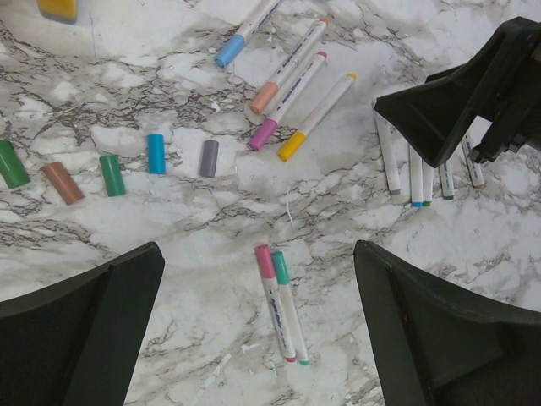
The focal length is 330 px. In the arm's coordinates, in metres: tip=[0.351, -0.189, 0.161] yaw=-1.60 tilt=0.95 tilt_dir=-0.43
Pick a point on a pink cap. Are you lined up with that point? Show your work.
Pink cap: pixel (264, 257)
Spot straight below the gripper: (180, 225)
Gap right in the image: about 0.075 m
Gap up in the image: about -0.033 m
Image right, in the arm's axes = (cos(yaw), sin(yaw)) = (cos(-1.60), sin(-1.60)) = (-0.029, -1.000)
Image up, in the arm's axes = (-sin(yaw), cos(yaw)) = (1.000, -0.029)
Move = gap right * image right + gap up * image up = 0.075 * (-0.029, -1.000) + (-0.033) * (1.000, -0.029) = (-0.035, -0.074) m
Goal = tip + move = (0.351, -0.189) + (-0.035, -0.074) = (0.316, -0.263) m
Distance to move = sqrt((-0.035)^2 + (-0.074)^2) = 0.082 m
Lined up (within 0.02 m)? 0.082 >= 0.02, so no
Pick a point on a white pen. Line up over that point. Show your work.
White pen: pixel (286, 295)
Spot straight below the gripper: (180, 225)
Gap right in the image: about 0.101 m
Gap up in the image: about -0.073 m
Image right, in the arm's axes = (cos(yaw), sin(yaw)) = (cos(-1.60), sin(-1.60)) = (-0.029, -1.000)
Image up, in the arm's axes = (-sin(yaw), cos(yaw)) = (1.000, -0.029)
Move = gap right * image right + gap up * image up = 0.101 * (-0.029, -1.000) + (-0.073) * (1.000, -0.029) = (-0.076, -0.099) m
Goal = tip + move = (0.351, -0.189) + (-0.076, -0.099) = (0.275, -0.288) m
Distance to move = sqrt((-0.076)^2 + (-0.099)^2) = 0.125 m
Lined up to begin with (within 0.02 m)? 0.125 >= 0.02, so no
